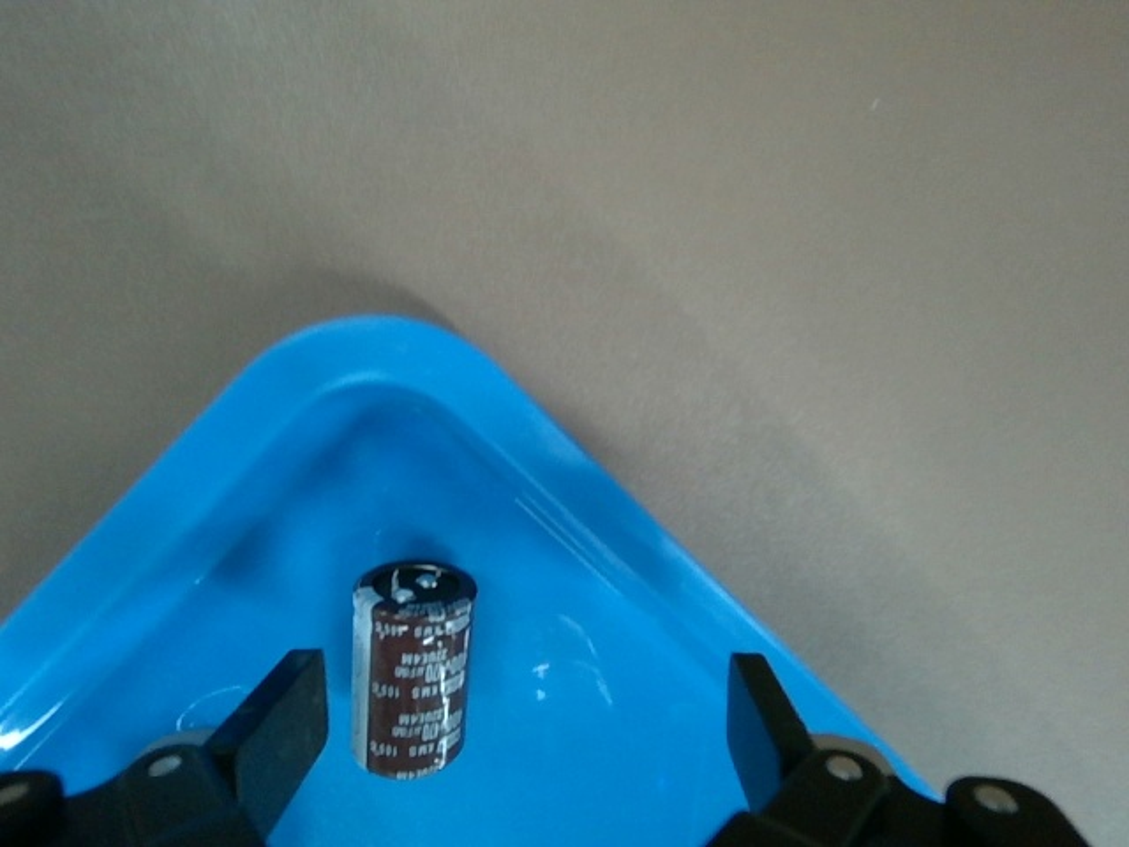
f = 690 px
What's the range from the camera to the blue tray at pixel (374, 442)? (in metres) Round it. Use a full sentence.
In camera coordinates, the blue tray at pixel (374, 442) has a depth of 0.18 metres.
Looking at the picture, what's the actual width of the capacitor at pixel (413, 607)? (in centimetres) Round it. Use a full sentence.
The width across the capacitor at pixel (413, 607) works out to 3 centimetres.
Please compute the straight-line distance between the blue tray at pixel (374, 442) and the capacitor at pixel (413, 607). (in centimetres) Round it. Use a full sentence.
The capacitor at pixel (413, 607) lies at a distance from the blue tray at pixel (374, 442) of about 4 centimetres.
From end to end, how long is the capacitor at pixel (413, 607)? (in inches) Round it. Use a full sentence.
Physically, the capacitor at pixel (413, 607) is about 2 inches in length.
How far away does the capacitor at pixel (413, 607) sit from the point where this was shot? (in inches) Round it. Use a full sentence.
From the lens, the capacitor at pixel (413, 607) is about 6 inches away.
